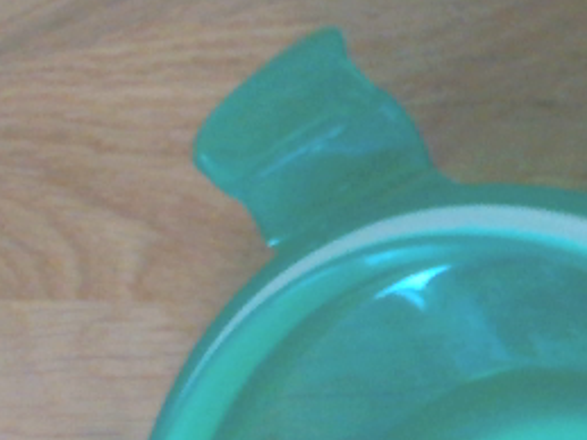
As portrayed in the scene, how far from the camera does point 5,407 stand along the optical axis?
0.937 feet

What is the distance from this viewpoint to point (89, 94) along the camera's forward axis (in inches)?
10.44

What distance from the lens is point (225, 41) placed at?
23.5cm

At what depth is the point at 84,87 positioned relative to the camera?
266mm

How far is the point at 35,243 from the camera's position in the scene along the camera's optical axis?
27.9 cm

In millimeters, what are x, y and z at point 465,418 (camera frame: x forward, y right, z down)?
(185, 23, 27)

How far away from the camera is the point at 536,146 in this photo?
186 millimetres

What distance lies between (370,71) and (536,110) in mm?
32

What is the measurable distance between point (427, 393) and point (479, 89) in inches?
1.70

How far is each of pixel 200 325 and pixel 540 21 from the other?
85 millimetres

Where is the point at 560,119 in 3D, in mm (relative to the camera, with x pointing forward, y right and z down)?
(183, 35, -13)

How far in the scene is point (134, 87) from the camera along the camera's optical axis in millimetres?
254

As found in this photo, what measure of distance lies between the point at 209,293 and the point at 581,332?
0.084 m

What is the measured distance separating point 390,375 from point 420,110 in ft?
0.128

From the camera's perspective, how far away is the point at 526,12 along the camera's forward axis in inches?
7.40

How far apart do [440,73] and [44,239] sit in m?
0.108

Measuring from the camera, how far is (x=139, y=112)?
0.831 feet

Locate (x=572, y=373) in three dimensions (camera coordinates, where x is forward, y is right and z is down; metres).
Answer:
(0.173, 0.035, 0.019)
